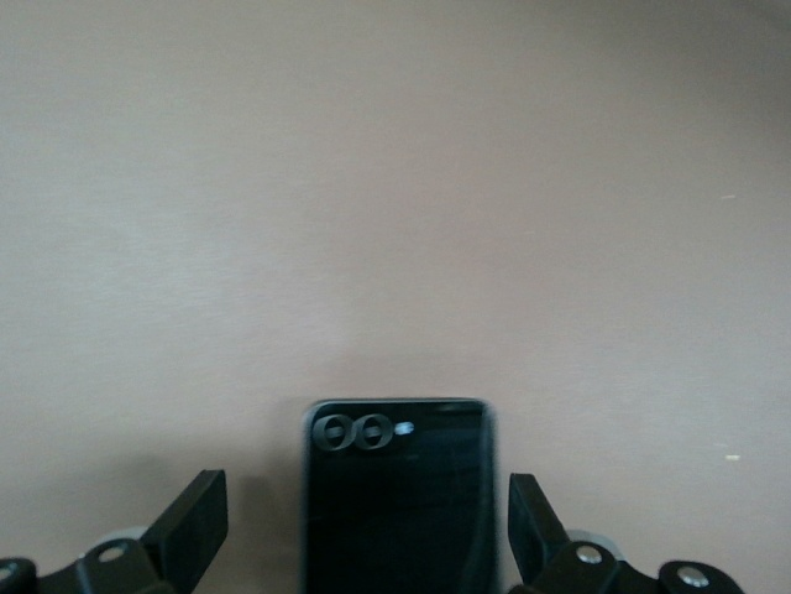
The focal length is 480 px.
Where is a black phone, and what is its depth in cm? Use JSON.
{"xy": [399, 519], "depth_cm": 16.3}
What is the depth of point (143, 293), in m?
0.171
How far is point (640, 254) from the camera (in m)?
0.228
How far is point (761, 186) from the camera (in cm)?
25.5
